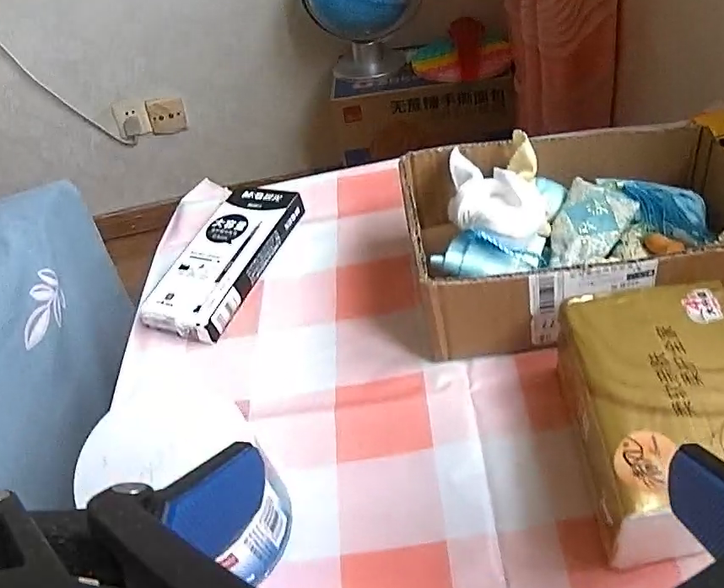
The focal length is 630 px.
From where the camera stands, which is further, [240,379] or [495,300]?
[240,379]

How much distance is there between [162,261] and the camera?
1.720ft

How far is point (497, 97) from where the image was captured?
3.573ft

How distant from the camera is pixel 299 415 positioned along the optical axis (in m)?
0.38

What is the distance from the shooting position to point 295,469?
35.2cm

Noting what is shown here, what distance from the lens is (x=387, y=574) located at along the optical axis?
29.4 centimetres

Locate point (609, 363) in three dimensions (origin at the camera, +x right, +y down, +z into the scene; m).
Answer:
(0.119, 0.034, 0.286)

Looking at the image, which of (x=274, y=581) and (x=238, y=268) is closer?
(x=274, y=581)

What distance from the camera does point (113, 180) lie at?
1470 millimetres

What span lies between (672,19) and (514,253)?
21.30 inches

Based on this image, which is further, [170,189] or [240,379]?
[170,189]

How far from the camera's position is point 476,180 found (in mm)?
371

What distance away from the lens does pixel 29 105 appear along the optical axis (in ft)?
4.28

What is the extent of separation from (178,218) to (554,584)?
453 millimetres

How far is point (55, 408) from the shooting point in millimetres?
785

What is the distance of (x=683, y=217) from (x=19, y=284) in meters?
0.77

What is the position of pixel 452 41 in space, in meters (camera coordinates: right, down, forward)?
(0.170, -0.509, 1.186)

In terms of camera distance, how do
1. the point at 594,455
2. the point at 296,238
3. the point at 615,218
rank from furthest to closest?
the point at 296,238, the point at 615,218, the point at 594,455

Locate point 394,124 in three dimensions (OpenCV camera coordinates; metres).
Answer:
(0.055, -0.313, 1.135)

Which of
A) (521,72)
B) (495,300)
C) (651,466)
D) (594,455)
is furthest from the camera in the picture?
(521,72)

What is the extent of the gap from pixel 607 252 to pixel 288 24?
1053 mm

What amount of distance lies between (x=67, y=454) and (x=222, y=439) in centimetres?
62.6

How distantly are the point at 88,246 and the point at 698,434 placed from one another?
2.880 feet
